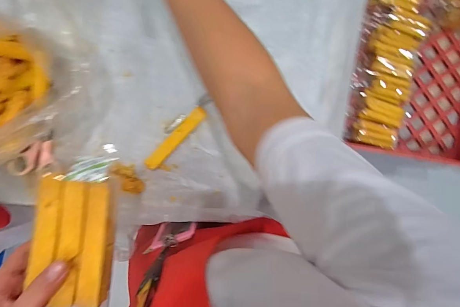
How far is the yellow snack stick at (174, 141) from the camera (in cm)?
45.4
